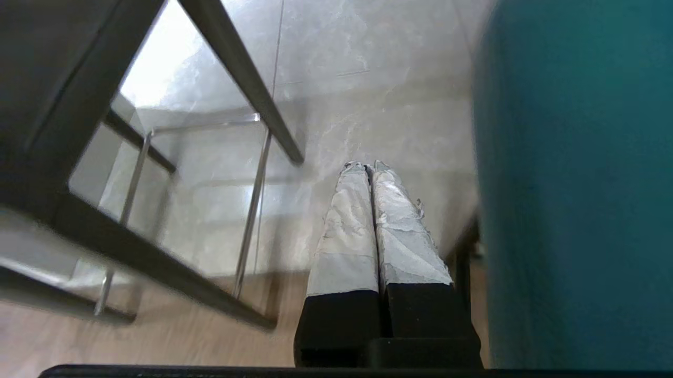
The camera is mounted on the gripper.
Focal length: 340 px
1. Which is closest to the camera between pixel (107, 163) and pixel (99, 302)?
pixel (99, 302)
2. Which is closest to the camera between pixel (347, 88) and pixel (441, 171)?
pixel (441, 171)
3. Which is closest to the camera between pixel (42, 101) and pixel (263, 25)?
pixel (42, 101)
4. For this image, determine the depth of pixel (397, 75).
about 103 cm
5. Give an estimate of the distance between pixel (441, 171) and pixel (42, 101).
about 76 cm
